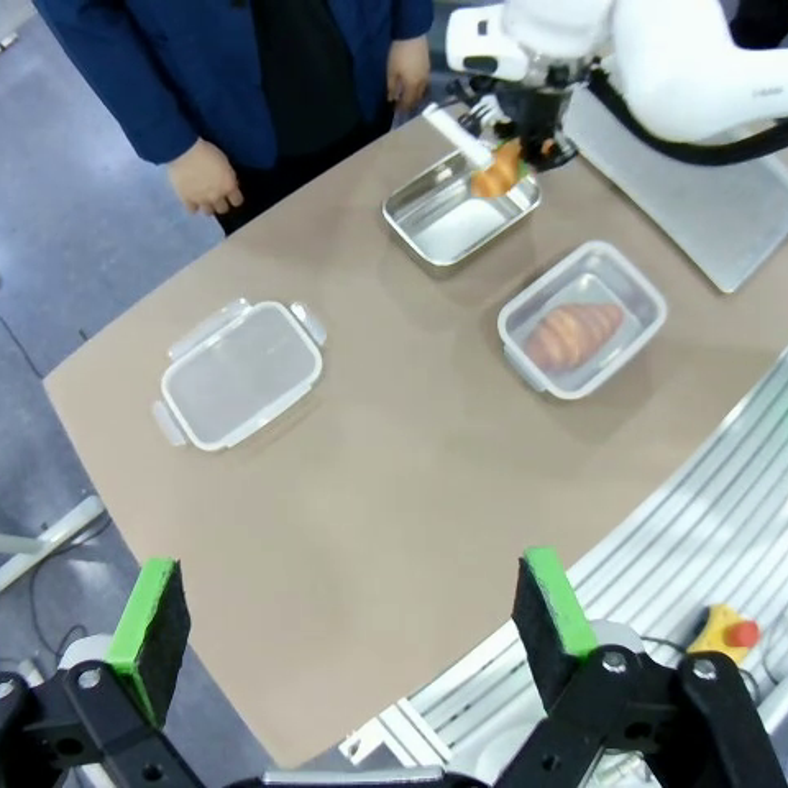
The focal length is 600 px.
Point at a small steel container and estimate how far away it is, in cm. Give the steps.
Position in the image: (435, 214)
Edge pixels: (435, 166), (490, 240)
Span in the image = √((490 - 435)² + (240 - 166)²) = 92 px
Physical span ≈ 12.0 cm
Distance = focal length · physical span / span in the image = 600 · 12.0 / 92 = 78.3 cm
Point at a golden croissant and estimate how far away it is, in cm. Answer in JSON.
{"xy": [573, 332], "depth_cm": 64.5}
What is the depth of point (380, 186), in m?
0.779
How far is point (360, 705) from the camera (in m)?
0.602
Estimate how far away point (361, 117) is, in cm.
84.3
